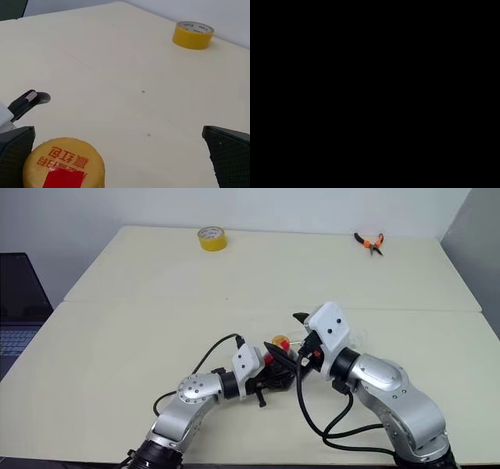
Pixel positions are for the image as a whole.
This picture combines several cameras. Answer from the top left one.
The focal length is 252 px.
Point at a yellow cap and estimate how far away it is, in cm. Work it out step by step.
Location: (63, 178)
Opposite edges: (24, 185), (104, 185)
Span in pixels = 104 - 24 = 80 px
Real span ≈ 2.6 cm
Depth = focal length × real span / span in pixels = 252 × 2.6 / 80 = 8.2 cm
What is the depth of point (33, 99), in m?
0.16
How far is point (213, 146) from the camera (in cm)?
9.5
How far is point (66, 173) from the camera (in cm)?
8.4
